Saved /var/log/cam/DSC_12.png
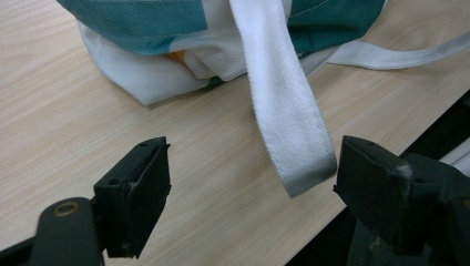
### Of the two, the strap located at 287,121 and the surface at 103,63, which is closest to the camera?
the strap located at 287,121

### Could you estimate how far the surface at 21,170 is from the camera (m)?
0.16 meters

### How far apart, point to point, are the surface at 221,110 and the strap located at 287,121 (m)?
0.10 meters

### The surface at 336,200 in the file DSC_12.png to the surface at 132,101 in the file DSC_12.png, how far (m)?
0.17 meters

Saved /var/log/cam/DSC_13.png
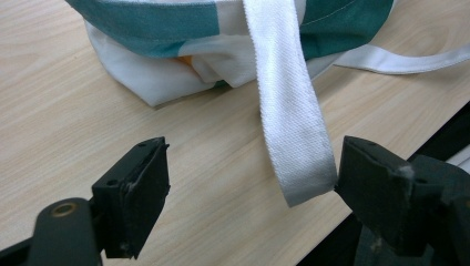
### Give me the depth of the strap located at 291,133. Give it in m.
0.10 meters

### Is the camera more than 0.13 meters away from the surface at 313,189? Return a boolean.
false

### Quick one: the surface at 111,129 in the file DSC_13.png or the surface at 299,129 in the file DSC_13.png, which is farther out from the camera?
the surface at 111,129 in the file DSC_13.png

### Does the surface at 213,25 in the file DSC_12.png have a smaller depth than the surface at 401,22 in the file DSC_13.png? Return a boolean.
true

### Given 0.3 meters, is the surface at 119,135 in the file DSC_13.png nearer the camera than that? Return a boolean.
true

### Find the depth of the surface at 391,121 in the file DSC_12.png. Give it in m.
0.20 meters

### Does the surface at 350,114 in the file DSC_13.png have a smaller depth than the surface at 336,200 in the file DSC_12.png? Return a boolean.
false

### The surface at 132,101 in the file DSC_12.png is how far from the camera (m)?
0.19 meters

